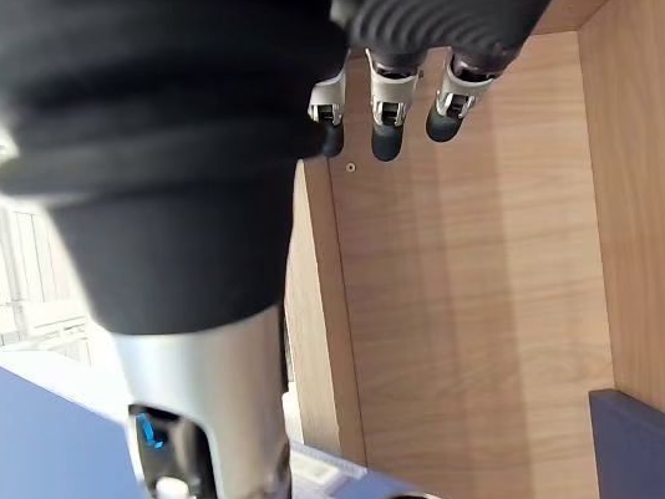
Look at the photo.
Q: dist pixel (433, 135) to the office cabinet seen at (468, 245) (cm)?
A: 27.0 cm
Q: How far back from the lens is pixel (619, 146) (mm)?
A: 369 mm
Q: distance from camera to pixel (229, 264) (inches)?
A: 2.2 in
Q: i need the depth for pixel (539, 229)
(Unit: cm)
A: 42.3 cm
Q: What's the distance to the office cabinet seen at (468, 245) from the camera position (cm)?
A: 42.6 cm
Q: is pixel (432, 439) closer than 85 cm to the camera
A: Yes
